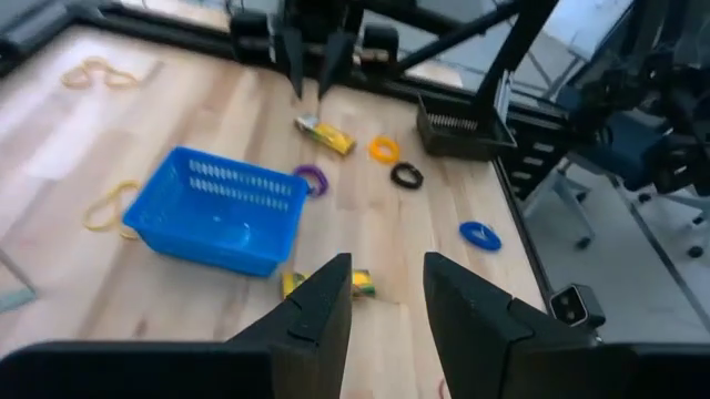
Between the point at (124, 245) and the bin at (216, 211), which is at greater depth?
bin at (216, 211)

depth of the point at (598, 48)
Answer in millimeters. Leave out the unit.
1425

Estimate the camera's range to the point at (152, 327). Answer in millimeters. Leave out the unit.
319

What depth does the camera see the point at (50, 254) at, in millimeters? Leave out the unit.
337

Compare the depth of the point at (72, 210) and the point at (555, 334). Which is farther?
point at (72, 210)

